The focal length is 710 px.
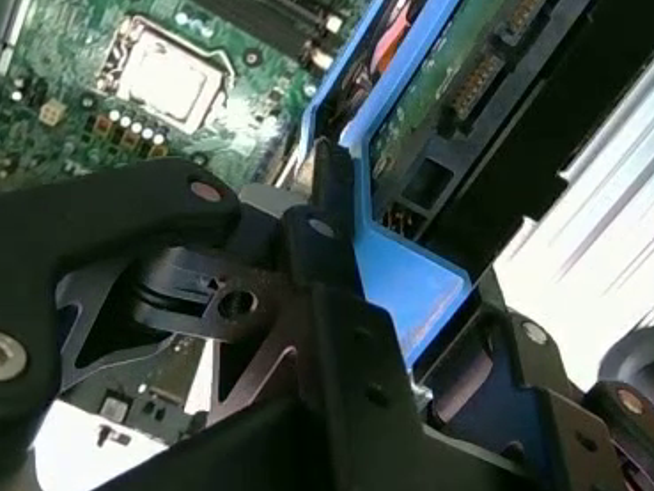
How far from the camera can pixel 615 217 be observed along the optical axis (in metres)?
0.470

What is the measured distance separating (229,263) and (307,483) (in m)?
0.041

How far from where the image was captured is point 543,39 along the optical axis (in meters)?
0.124

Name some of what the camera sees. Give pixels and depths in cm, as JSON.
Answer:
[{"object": "disk", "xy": [520, 4], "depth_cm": 12.4}]

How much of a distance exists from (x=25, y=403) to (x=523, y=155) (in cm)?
9.8

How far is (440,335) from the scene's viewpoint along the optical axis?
0.455 feet

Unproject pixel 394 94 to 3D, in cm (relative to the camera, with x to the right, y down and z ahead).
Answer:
(1.5, -3.4, 15.8)

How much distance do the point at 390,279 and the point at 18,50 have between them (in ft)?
1.200

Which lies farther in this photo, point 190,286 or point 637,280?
point 637,280

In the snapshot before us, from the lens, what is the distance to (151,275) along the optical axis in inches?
4.10

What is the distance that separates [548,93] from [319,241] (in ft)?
0.165

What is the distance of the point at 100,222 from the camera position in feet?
0.309

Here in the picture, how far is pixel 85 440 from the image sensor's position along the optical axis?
0.354 m

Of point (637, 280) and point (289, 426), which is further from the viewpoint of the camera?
point (637, 280)

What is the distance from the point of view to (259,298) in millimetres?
110

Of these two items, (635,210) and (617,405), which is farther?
(635,210)

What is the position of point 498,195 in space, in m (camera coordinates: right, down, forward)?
(0.033, -0.010, 0.136)

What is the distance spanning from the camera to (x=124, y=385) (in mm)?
376
